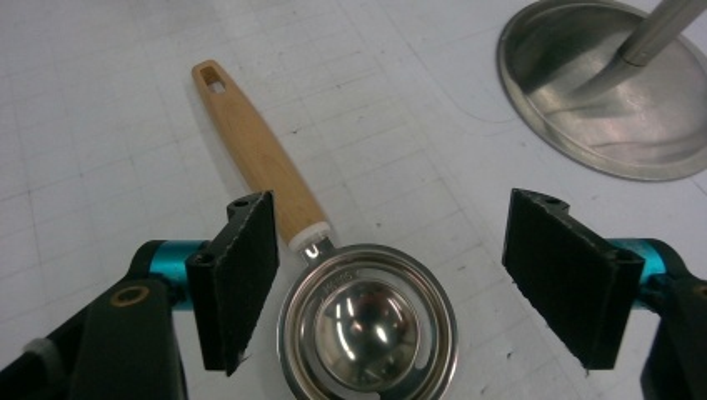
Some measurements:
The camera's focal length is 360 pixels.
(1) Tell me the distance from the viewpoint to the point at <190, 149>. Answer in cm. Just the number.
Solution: 18.9
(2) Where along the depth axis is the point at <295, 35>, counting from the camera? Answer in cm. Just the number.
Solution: 22.7
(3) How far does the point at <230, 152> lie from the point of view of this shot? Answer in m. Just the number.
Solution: 0.178
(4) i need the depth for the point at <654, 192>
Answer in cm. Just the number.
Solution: 19.7
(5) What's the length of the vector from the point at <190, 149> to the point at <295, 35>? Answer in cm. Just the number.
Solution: 9.9
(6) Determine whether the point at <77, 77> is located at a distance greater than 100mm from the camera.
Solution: yes
